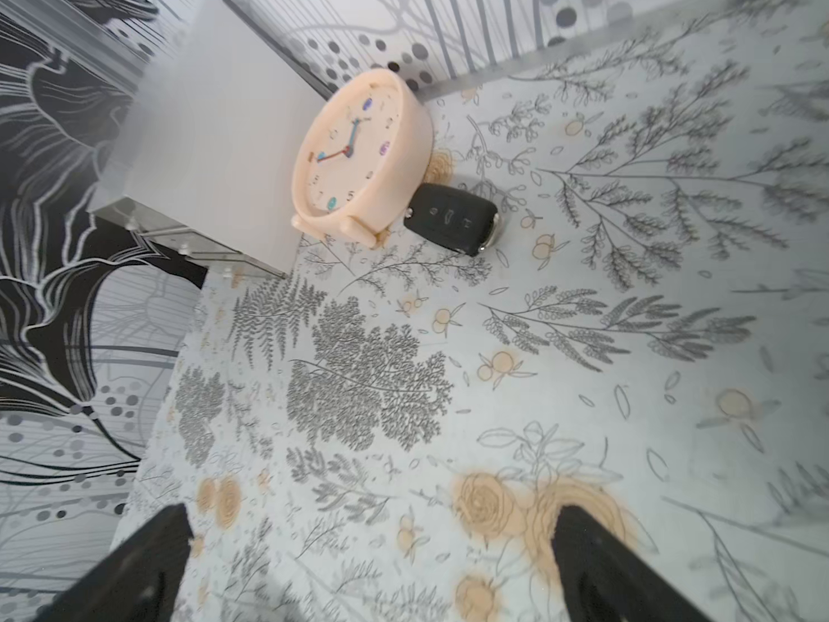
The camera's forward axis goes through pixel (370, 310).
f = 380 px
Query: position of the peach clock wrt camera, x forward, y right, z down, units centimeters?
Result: (29.2, -0.2, -11.7)
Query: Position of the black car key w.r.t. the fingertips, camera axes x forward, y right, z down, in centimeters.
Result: (13.6, 5.0, -10.3)
